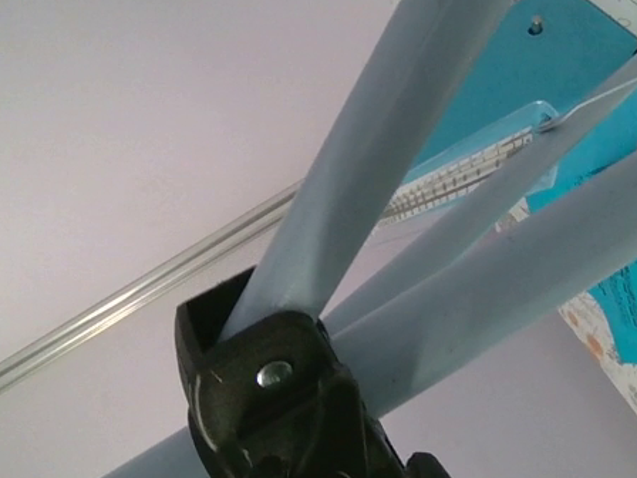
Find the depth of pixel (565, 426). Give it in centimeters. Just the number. 73.9
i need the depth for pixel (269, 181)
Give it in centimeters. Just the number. 88.1
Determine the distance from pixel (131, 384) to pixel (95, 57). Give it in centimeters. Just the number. 48.0
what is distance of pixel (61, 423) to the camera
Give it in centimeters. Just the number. 86.8
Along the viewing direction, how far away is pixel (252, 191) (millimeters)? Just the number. 881
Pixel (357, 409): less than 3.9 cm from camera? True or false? false
